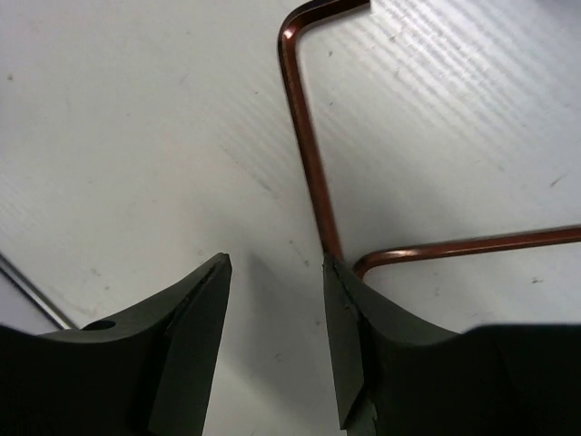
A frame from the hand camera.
forward distance from the gripper tips along the gripper's pointing direction to the brown hex key at (293,85) = 57 mm.
fingertip-to-brown hex key at (293,85) lateral offset = 7 mm right.
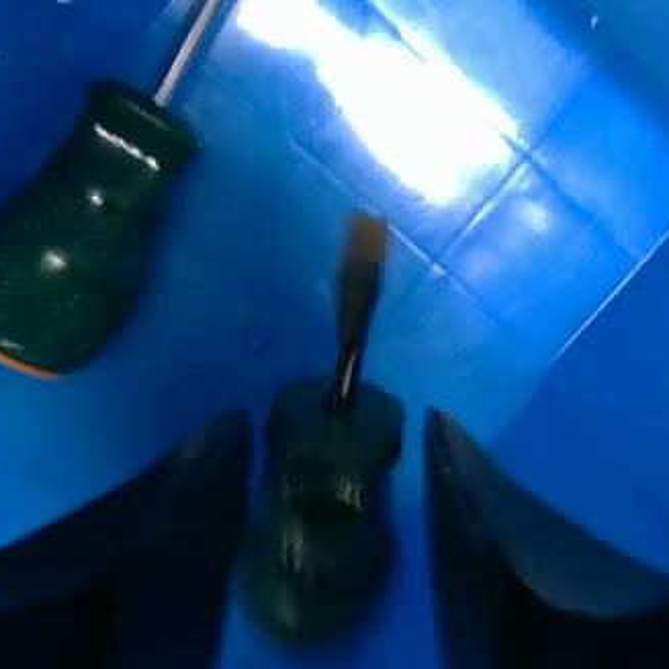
forward distance from the gripper tips along the gripper's pointing direction to the screwdriver at (62,256) = 29 mm.
fingertip-to-screwdriver at (62,256) lateral offset = 53 mm left.
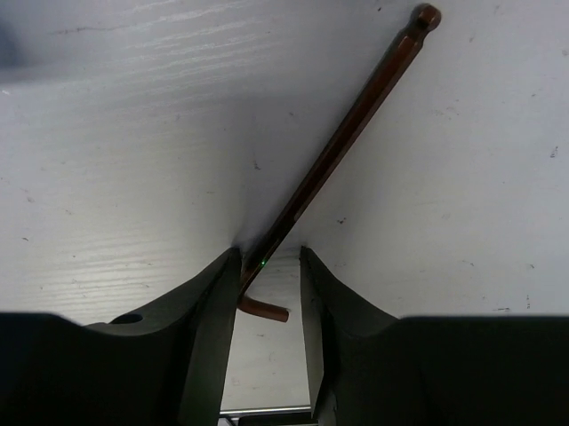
forward distance from the gripper tips along the gripper's pointing direction to the brown hex key at (425,19) = 10 mm.
fingertip-to-brown hex key at (425,19) lateral offset = 41 mm right.
